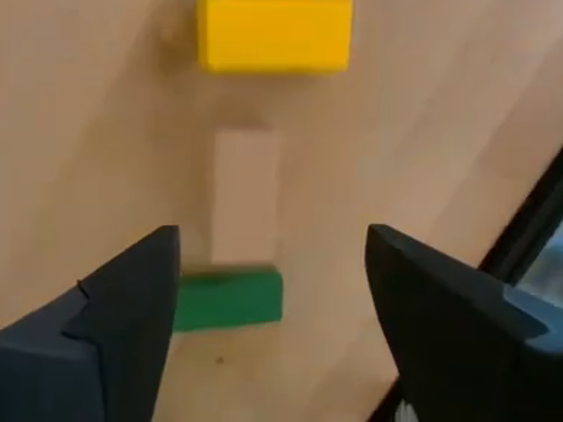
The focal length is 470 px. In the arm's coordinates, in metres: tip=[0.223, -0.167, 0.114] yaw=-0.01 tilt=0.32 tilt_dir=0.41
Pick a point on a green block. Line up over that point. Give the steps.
Green block: at (229, 299)
Spot straight below the gripper: (166, 149)
Gap right in the picture: about 0.032 m
Gap up in the picture: about -0.087 m
Picture right, in the arm's axes = (cos(yaw), sin(yaw)) = (cos(-0.01), sin(-0.01)) = (1.000, -0.010)
Picture up, in the arm's axes = (-sin(yaw), cos(yaw)) = (0.010, 1.000)
Move = gap right * picture right + gap up * picture up = 0.032 * (1.000, -0.010) + (-0.087) * (0.010, 1.000) = (0.031, -0.087) m
Goal = tip + move = (0.223, -0.167) + (0.031, -0.087) = (0.254, -0.254) m
Length of the move = sqrt(0.031^2 + (-0.087)^2) = 0.092 m
Already lined up (within 0.02 m)? 0.092 >= 0.02, so no
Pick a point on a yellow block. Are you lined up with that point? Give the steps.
Yellow block: at (274, 32)
Spot straight below the gripper: (166, 149)
Gap right in the picture: about 0.042 m
Gap up in the picture: about 0.054 m
Picture right, in the arm's axes = (cos(yaw), sin(yaw)) = (cos(-0.01), sin(-0.01)) = (1.000, -0.010)
Picture up, in the arm's axes = (-sin(yaw), cos(yaw)) = (0.010, 1.000)
Move = gap right * picture right + gap up * picture up = 0.042 * (1.000, -0.010) + 0.054 * (0.010, 1.000) = (0.043, 0.054) m
Goal = tip + move = (0.223, -0.167) + (0.043, 0.054) = (0.266, -0.113) m
Length of the move = sqrt(0.043^2 + 0.054^2) = 0.069 m
Lined up (within 0.02 m)? 0.069 >= 0.02, so no
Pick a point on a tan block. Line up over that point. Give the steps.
Tan block: at (249, 148)
Spot straight below the gripper: (166, 149)
Gap right in the picture: about 0.043 m
Gap up in the picture: about -0.002 m
Picture right, in the arm's axes = (cos(yaw), sin(yaw)) = (cos(-0.01), sin(-0.01)) = (1.000, -0.010)
Picture up, in the arm's axes = (-sin(yaw), cos(yaw)) = (0.010, 1.000)
Move = gap right * picture right + gap up * picture up = 0.043 * (1.000, -0.010) + (-0.002) * (0.010, 1.000) = (0.043, -0.002) m
Goal = tip + move = (0.223, -0.167) + (0.043, -0.002) = (0.266, -0.169) m
Length of the move = sqrt(0.043^2 + (-0.002)^2) = 0.043 m
Already lined up (within 0.02 m)? 0.043 >= 0.02, so no
